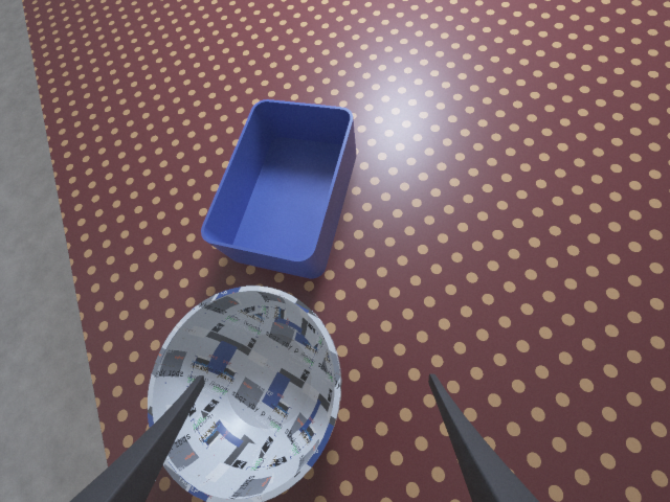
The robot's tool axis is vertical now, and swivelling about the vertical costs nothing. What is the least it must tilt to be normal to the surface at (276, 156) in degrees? 0°
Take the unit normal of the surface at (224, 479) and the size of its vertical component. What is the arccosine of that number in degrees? 78°
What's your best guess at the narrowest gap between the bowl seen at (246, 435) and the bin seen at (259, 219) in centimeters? 2.4 centimetres
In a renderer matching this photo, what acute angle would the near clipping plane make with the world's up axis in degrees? 69°
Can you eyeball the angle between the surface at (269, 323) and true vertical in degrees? 47°
